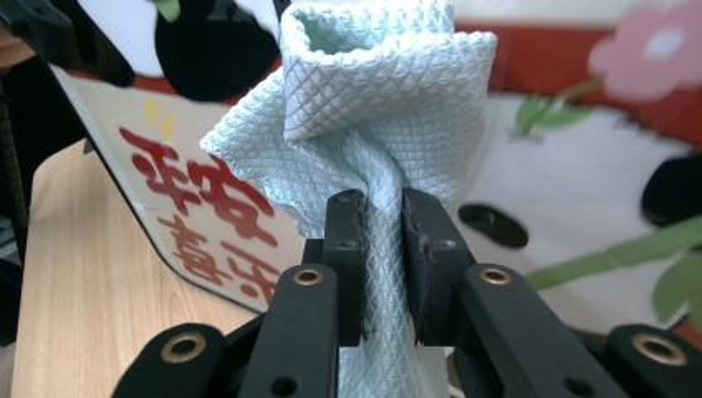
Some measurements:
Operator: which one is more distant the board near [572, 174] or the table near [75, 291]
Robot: The table.
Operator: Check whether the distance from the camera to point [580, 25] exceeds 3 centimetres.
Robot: Yes.
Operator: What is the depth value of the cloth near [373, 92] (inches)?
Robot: Roughly 3.0 inches.
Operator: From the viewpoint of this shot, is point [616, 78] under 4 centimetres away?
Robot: No.
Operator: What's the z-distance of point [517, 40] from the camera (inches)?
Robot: Roughly 3.1 inches.
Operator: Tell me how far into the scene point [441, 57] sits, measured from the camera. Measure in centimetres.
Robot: Roughly 7.1 centimetres.
